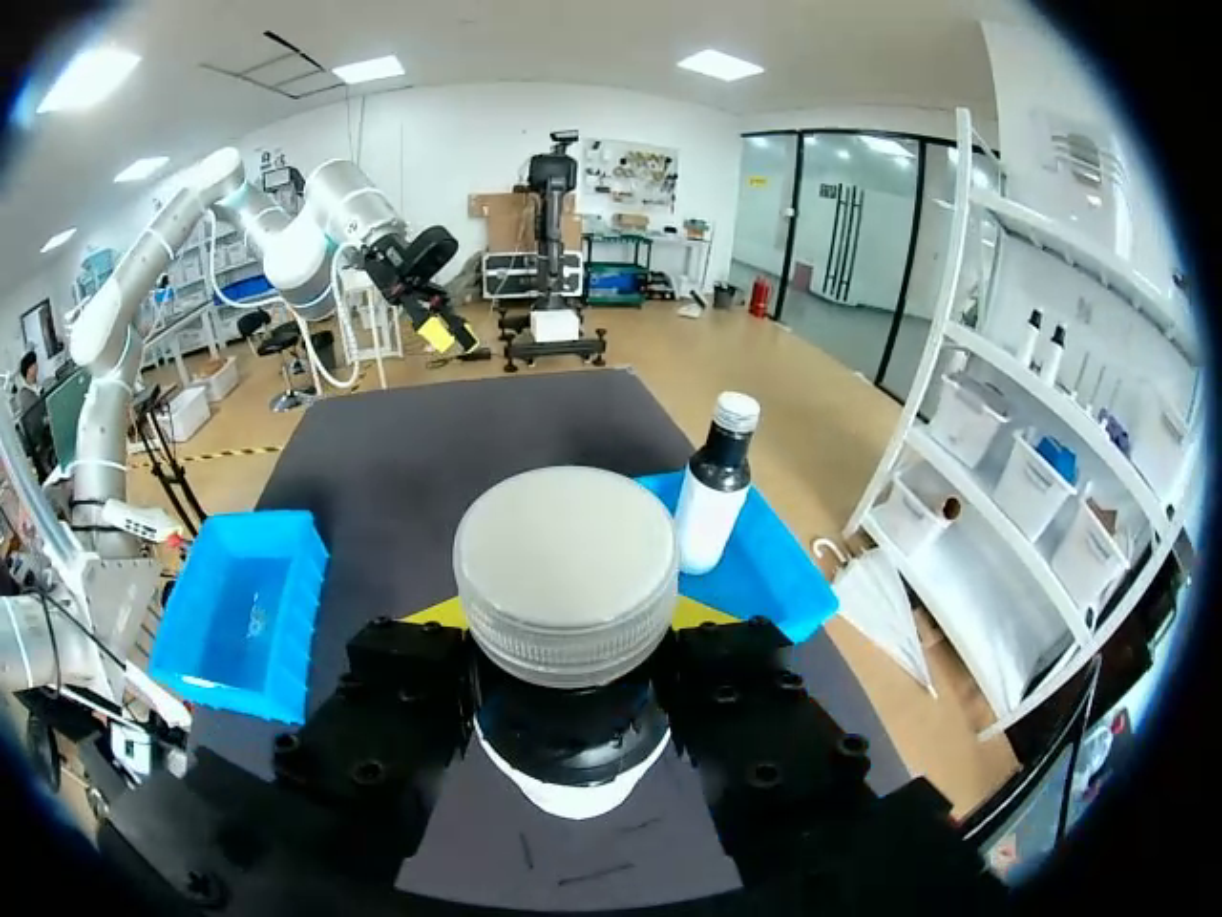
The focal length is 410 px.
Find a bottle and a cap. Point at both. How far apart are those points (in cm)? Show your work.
Bottle: pixel (718, 472), depth ≈ 34.5 cm
Cap: pixel (736, 411), depth ≈ 32.1 cm
Gap across the image ≈ 5.3 cm
Depth gap = 34.5 - 32.1 = 2.4 cm
Distance = √(gap across the image² + depth gap²) = √(5.3² + 2.4²) = 5.8 cm
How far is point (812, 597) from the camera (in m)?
0.334
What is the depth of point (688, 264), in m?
4.470
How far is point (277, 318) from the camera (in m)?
2.945
